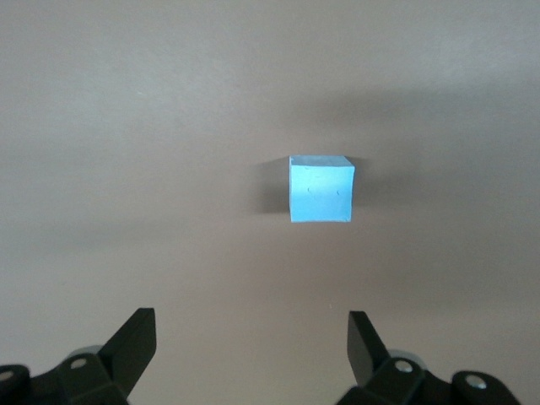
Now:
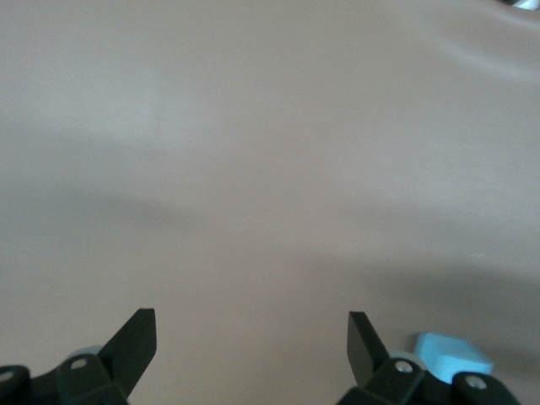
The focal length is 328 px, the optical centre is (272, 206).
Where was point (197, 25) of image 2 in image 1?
out of view
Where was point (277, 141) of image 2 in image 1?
[517, 20]
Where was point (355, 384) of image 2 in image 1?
on the gripper
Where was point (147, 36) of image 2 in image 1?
out of view
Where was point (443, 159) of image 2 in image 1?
out of view
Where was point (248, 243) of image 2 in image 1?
[492, 167]
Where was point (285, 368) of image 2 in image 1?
out of view
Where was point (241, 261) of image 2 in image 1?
[486, 191]
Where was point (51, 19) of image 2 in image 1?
out of view
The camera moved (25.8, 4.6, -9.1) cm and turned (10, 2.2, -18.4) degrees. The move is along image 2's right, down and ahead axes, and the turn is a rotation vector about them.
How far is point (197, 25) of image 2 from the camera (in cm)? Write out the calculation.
Match in image 1: out of view, so can't triangulate
Depth: about 42.4 cm
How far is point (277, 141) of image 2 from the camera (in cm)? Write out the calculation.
Match in image 1: (517, 20)
Lens distortion: small
Without the rotation = (517, 20) rotated by (-10, -2.2, 18.4) degrees = (518, 168)
Disparity in x = 518 - 277 = 241 px
Pixels from centre = 518 - 272 = 246 px
Depth = (focal length * move right - pixels from centre * move ahead) / disparity = (328 * 25.8 - 246 * (-9.1)) / 241 = (8462.4 - (-2238.6)) / 241 = 10701 / 241 = 44.4 cm
